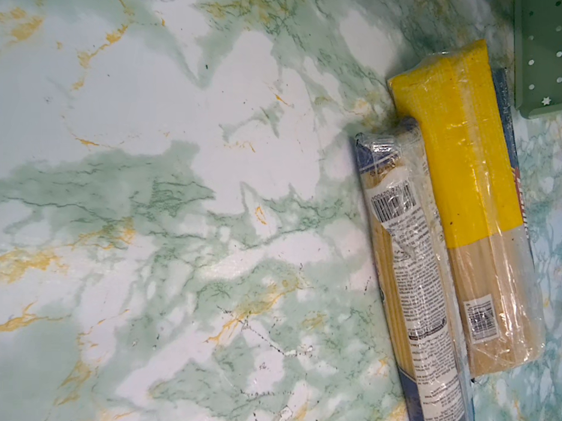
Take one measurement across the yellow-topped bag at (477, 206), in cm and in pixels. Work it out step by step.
Real size ≈ 25.7 cm
Endpoints: (434, 55), (523, 362)
Size in pixels = √((523 − 434)² + (362 − 55)²) = 320 px
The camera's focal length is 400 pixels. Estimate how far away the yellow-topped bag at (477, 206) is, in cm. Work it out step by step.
Distance from the camera = focal length × real size ÷ size in pixels = 400 × 25.7 ÷ 320 = 32.1 cm
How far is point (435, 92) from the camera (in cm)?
32.2
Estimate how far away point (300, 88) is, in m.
0.271
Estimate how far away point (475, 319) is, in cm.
34.5
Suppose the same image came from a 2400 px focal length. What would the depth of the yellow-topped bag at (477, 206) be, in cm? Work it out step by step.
Distance from the camera = focal length × real size ÷ size in pixels = 2400 × 25.7 ÷ 320 = 192.8 cm
